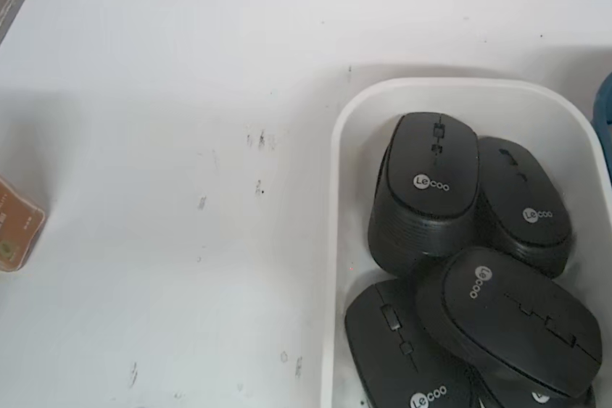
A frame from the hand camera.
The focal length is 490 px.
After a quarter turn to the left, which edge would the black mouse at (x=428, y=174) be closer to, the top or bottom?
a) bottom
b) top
b)
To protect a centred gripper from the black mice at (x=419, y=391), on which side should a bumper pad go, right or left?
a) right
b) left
a)
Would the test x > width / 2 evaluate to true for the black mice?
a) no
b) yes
b)
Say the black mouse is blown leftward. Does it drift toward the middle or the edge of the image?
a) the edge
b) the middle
b)
